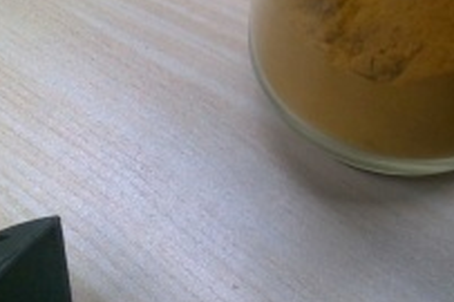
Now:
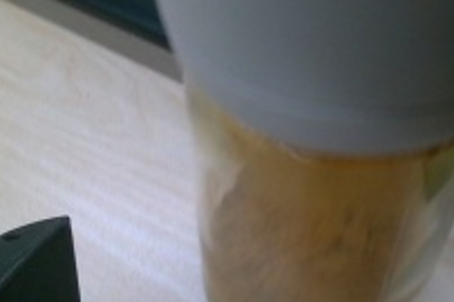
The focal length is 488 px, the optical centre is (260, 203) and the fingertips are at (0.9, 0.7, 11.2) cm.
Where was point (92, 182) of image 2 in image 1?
out of view
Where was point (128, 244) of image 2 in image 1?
[146, 34]
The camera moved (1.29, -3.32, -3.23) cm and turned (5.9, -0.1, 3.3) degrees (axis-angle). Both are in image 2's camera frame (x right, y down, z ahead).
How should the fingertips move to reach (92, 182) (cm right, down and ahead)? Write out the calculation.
Match in image 1: out of view, so can't triangulate
Depth ≈ 20.5 cm
Right of the camera = (x - centre x) * depth / focal length = (92 - 260) * 20.5 / 488 = -7.1 cm
Down from the camera = (y - centre y) * depth / focal length = (182 - 203) * 20.5 / 488 = -0.9 cm
From the fingertips = (right, down, depth) - fingertips = (-7.1, -0.9, 20.5) - (0.9, 0.7, 11.2) = (-8.0, -1.6, 9.3) cm
Between the fingers? no
